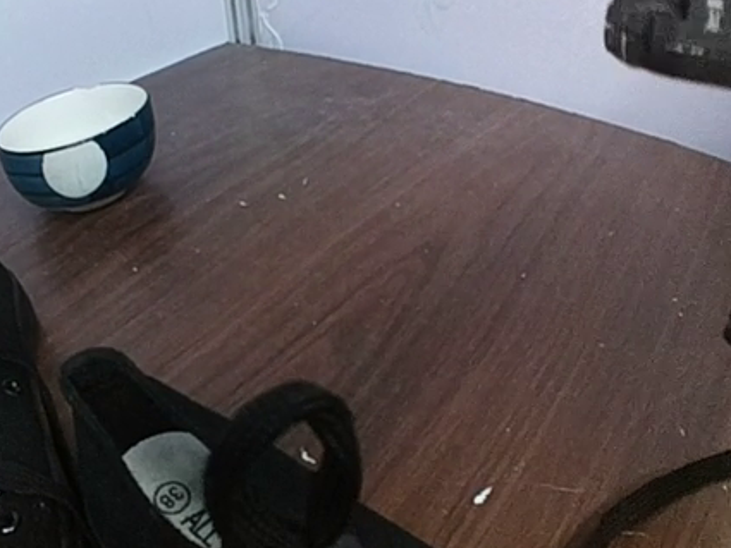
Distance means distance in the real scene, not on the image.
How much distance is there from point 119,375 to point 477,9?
527mm

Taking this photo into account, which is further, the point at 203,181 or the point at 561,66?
the point at 561,66

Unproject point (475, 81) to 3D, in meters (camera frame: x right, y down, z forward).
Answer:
(0.121, -0.206, 0.594)

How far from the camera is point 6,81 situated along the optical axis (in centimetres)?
47.6

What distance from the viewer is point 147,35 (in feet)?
1.97

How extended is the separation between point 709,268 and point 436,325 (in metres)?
0.17

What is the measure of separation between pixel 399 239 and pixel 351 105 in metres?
0.20

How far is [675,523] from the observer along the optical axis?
0.19m

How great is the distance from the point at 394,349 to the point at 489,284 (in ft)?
0.22

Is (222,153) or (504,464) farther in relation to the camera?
(222,153)

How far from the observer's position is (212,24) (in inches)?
26.61

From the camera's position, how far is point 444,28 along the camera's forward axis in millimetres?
582

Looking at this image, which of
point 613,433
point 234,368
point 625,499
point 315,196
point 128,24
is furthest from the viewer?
point 128,24

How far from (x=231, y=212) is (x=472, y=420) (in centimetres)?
20.5

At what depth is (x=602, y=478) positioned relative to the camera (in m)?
0.20

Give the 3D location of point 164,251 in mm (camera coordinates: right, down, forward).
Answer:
(-118, -13, 325)

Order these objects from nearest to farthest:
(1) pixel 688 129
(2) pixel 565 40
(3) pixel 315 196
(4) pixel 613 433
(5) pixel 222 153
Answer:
(4) pixel 613 433 → (3) pixel 315 196 → (5) pixel 222 153 → (1) pixel 688 129 → (2) pixel 565 40

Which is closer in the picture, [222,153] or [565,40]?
[222,153]

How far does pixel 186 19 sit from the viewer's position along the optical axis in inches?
25.16

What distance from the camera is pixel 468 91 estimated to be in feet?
1.68

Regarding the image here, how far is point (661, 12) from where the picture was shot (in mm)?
94

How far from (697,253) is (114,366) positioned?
12.64 inches

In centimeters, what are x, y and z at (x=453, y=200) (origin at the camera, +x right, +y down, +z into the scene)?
(5.6, -4.6, 36.1)
